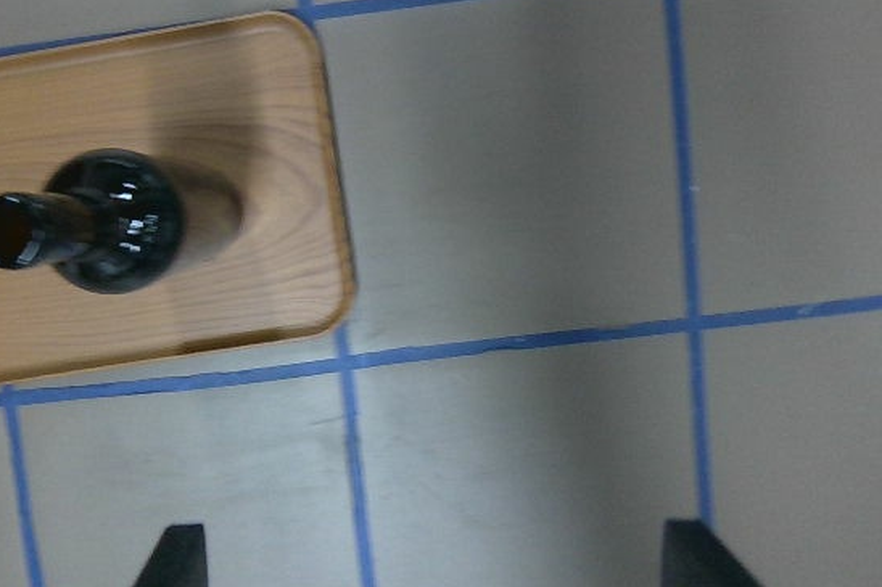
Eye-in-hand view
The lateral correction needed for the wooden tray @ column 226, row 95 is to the left.
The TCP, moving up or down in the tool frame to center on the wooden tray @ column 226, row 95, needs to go 0.140 metres up.
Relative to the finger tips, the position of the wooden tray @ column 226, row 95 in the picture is higher.
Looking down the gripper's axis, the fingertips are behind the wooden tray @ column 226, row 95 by 0.364 metres.
